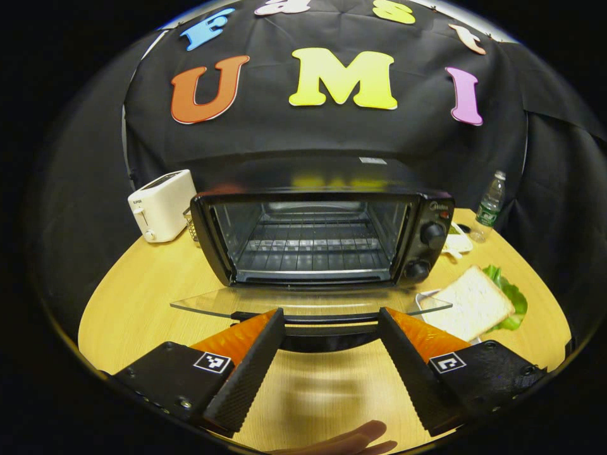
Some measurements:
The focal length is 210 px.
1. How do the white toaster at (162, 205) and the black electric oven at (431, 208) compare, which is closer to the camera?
black electric oven
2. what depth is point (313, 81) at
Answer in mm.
474
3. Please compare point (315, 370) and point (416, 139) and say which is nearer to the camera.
point (315, 370)
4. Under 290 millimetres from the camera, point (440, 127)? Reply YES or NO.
NO
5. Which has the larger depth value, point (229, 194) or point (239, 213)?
point (239, 213)
